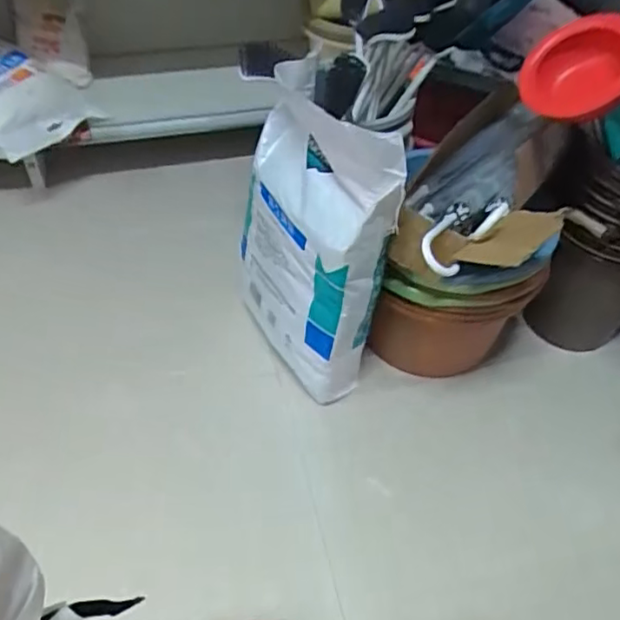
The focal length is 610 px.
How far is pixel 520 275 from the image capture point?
3.470 feet

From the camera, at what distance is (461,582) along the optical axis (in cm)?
118.2

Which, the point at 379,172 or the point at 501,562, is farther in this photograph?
the point at 501,562

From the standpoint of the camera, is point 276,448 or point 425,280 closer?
point 425,280

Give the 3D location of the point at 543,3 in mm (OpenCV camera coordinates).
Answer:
(354, -464, 934)

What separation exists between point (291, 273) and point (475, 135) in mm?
429

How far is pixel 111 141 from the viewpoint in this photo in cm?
161.7

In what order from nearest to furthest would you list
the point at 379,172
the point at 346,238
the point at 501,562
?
the point at 379,172, the point at 346,238, the point at 501,562

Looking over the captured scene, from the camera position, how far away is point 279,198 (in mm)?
1142

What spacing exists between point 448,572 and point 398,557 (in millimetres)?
99

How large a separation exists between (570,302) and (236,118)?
0.976 meters

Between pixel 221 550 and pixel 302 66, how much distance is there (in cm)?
96.2

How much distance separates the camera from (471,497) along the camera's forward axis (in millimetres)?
1200

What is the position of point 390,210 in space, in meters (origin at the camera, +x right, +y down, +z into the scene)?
(0.116, -0.144, 0.890)

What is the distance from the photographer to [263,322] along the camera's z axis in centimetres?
127.1

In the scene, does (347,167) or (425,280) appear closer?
(347,167)

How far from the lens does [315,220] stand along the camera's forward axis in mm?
1032

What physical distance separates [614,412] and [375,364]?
1.548 ft

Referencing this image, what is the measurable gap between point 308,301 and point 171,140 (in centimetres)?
85.1

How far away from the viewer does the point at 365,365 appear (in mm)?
1294

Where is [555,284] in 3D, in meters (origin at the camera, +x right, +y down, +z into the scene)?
(0.517, -0.054, 1.298)

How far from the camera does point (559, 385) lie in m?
1.205

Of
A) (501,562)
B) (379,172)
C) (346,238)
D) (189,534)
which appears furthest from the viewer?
(189,534)
